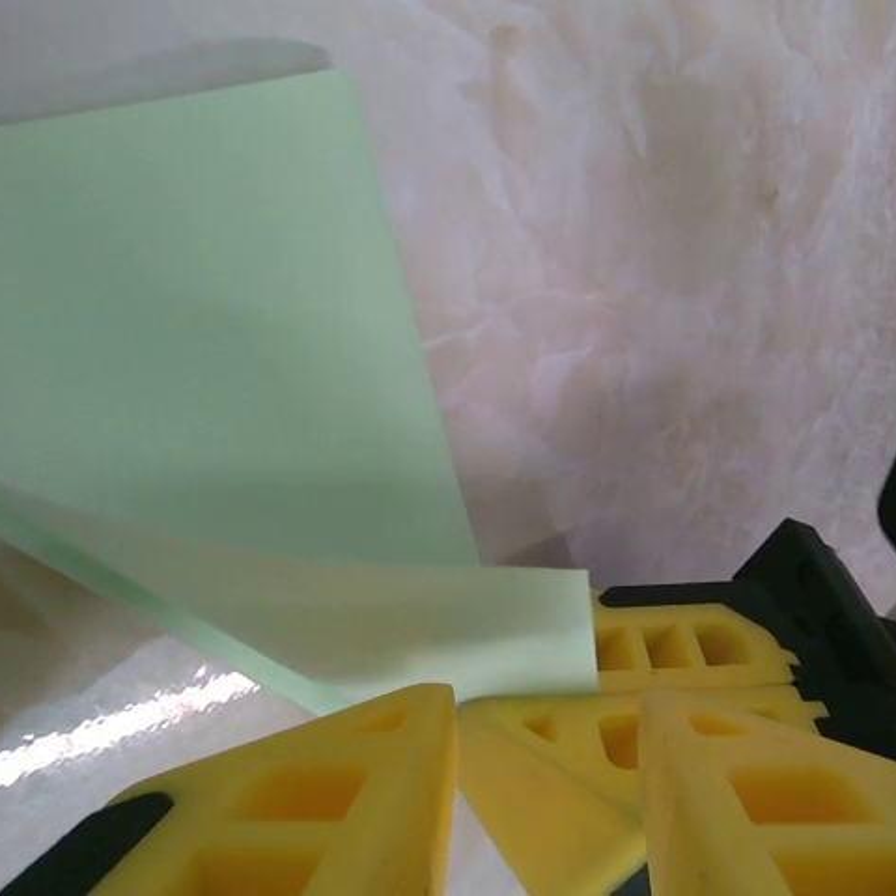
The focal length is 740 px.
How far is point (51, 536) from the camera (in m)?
0.089
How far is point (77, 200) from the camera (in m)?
0.084
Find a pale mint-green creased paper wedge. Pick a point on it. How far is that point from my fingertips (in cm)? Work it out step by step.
Where the fingertips would meet: at (550, 722), depth ≈ 9.4 cm
Pale mint-green creased paper wedge: at (202, 428), depth ≈ 10.0 cm
Ahead = object depth - fingertip depth = 10.0 - 9.4 = 0.6 cm
Right of the fingertips ≈ -4.7 cm
Down from the fingertips ≈ -3.8 cm
Straight-line distance = √(ahead² + right² + down²) = √(0.6² + (-4.7)² + (-3.8)²) = 6.1 cm
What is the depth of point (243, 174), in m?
0.099
